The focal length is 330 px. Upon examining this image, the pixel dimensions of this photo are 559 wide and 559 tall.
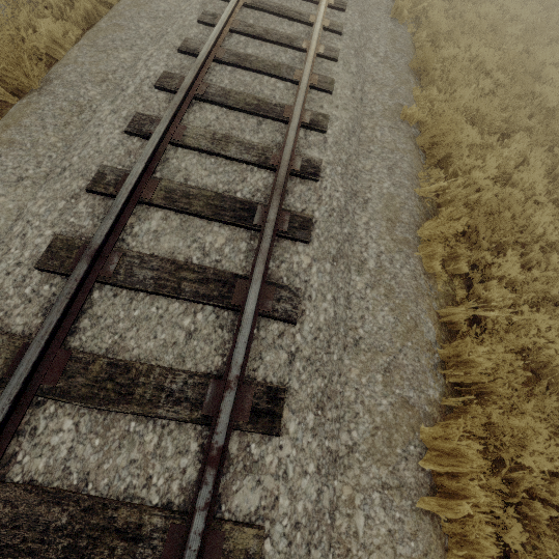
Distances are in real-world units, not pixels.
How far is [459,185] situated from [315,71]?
308 centimetres

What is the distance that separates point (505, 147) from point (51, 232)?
24.9 feet

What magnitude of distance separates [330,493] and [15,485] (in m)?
2.30

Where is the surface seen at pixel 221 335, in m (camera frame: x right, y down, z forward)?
(-0.54, 0.52, 3.18)

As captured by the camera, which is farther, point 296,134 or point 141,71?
point 141,71

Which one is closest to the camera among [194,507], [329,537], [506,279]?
[194,507]

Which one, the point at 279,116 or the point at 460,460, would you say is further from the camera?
the point at 279,116

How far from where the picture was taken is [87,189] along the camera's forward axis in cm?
364

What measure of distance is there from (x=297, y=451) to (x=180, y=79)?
4938 millimetres

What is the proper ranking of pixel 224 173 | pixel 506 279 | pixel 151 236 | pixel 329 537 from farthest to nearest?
pixel 506 279
pixel 224 173
pixel 151 236
pixel 329 537

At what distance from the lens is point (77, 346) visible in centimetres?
297

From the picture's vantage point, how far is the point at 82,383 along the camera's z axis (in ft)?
9.19

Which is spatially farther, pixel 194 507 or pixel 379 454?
pixel 379 454

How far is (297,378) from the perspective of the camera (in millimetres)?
3110

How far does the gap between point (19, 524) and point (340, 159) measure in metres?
4.73

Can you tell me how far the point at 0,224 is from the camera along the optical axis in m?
3.53

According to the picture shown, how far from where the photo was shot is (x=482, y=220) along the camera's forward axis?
458 cm

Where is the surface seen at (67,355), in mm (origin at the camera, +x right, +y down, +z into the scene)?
(-1737, 616, 2869)

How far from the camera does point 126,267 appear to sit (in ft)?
10.8

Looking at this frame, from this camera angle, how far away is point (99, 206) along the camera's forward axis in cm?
361

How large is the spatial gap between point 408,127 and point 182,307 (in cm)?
473

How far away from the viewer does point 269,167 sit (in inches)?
165

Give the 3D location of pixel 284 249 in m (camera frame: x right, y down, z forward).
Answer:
(0.07, -0.34, 3.72)
